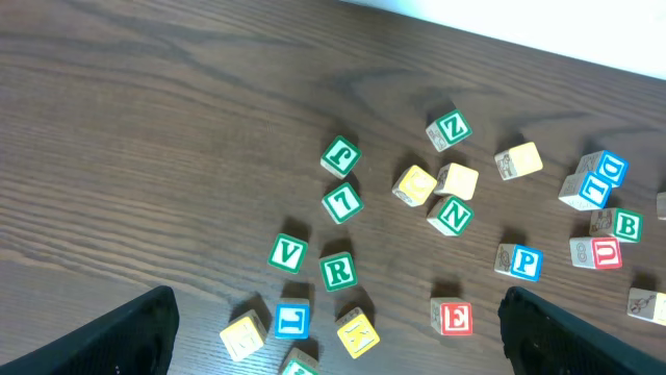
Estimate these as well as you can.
(1) Tell me the width of the red-edged block at x=452, y=322 in the real world.
Solution: ~0.038 metres
(2) Let me know the depth of the red-edged block at x=452, y=322.
Solution: ~0.320 metres
